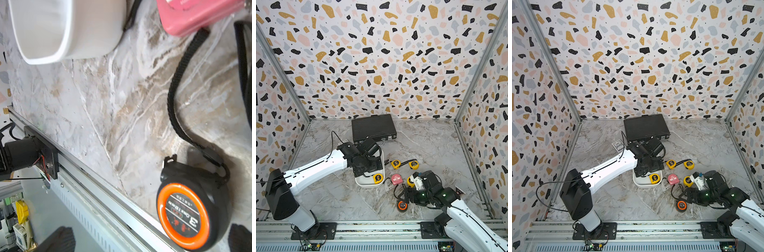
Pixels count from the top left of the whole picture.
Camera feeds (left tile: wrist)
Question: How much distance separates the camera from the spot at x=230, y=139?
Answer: About 5.0 in

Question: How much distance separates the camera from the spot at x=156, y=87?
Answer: About 7.0 in

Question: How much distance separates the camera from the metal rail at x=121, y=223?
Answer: About 10.6 in

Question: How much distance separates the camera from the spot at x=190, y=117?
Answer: About 6.0 in

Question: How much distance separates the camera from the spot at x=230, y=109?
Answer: About 4.9 in

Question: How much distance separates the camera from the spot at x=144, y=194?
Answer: About 8.4 in

